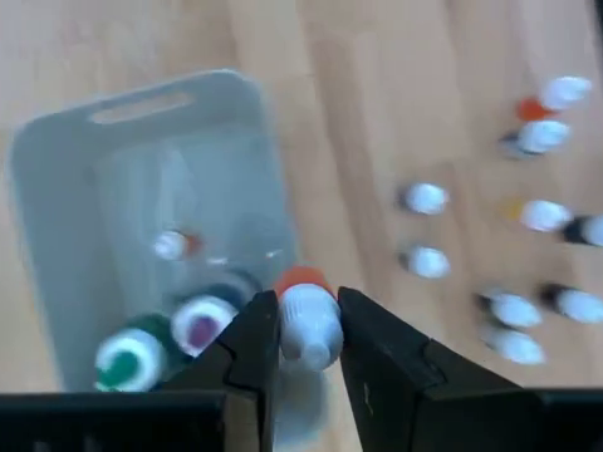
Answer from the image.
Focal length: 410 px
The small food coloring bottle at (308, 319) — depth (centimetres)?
8.9 centimetres
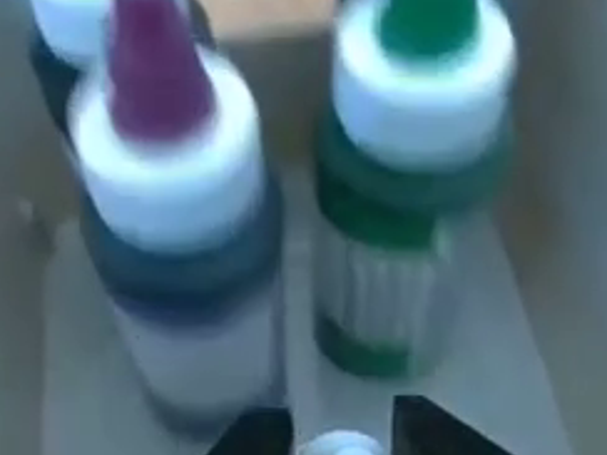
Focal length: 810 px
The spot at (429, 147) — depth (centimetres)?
12.7 centimetres
